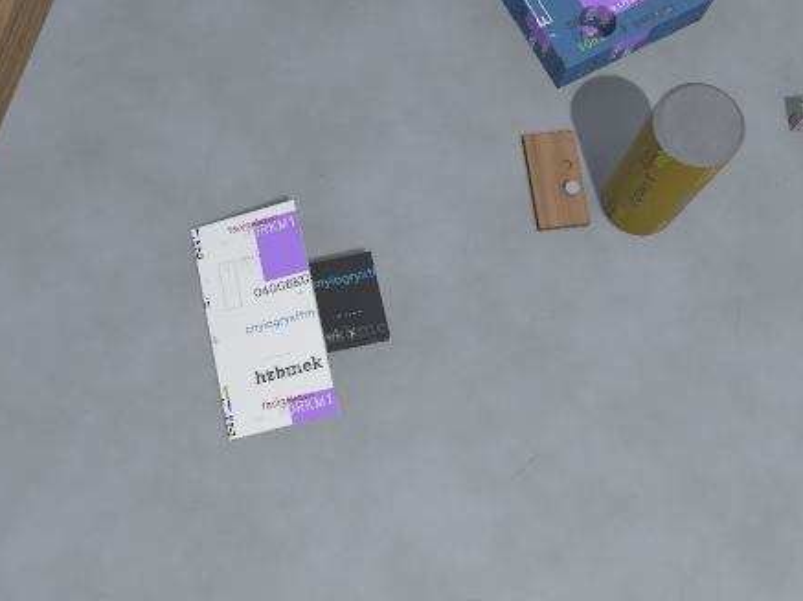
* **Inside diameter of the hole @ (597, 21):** 2.6 centimetres
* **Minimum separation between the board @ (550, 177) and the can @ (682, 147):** 1.1 centimetres
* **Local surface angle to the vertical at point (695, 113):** 90 deg
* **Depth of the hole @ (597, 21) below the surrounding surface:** 3.0 centimetres
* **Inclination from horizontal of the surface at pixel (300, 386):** 15 deg
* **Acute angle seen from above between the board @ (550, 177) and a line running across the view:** 83 deg
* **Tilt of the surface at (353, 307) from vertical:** 90 deg
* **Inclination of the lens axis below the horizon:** 75 deg
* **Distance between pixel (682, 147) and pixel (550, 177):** 13.9 centimetres
